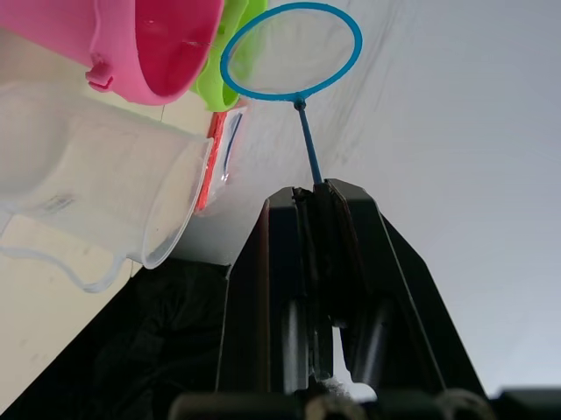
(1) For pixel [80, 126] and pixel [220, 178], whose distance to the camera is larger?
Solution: Pixel [220, 178].
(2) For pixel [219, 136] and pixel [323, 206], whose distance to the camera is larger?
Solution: Pixel [219, 136].
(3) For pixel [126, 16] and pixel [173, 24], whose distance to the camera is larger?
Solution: Pixel [173, 24].
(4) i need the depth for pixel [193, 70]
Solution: Approx. 22.6 cm.
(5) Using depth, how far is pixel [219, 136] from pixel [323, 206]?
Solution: Approx. 56.5 cm.
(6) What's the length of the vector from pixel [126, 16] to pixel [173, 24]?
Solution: Approx. 9.2 cm.
